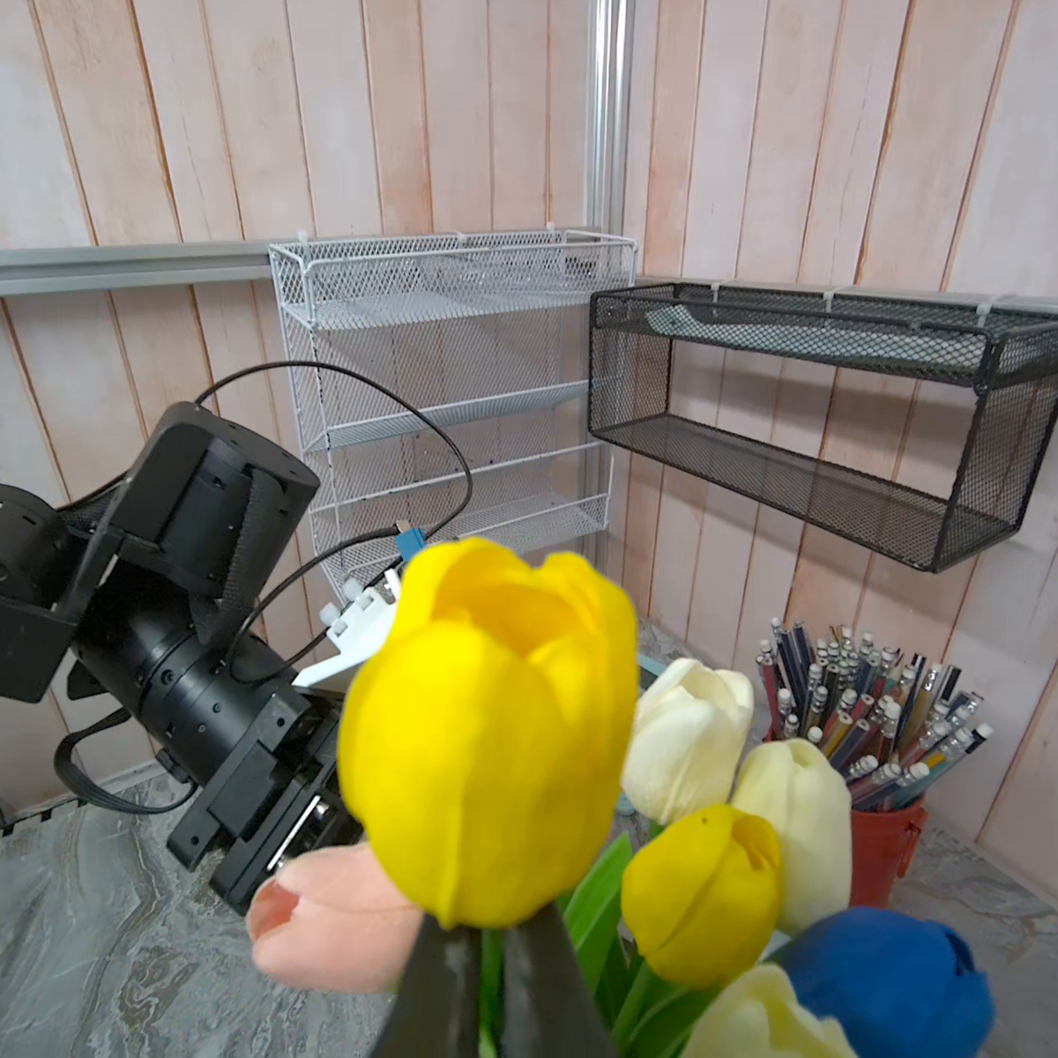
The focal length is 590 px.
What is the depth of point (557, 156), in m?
0.667
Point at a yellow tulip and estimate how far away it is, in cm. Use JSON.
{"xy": [756, 1023], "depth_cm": 10.6}
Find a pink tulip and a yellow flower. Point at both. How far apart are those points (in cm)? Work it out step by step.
Pink tulip: pixel (332, 923), depth ≈ 14.7 cm
Yellow flower: pixel (703, 879), depth ≈ 13.3 cm
Difference across the image ≈ 8.9 cm
Depth difference = 14.7 − 13.3 = 1.4 cm
Total distance = √(difference across the image² + depth difference²) = √(8.9² + 1.4²) = 9.0 cm
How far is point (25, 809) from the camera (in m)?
0.599
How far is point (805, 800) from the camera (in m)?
0.150
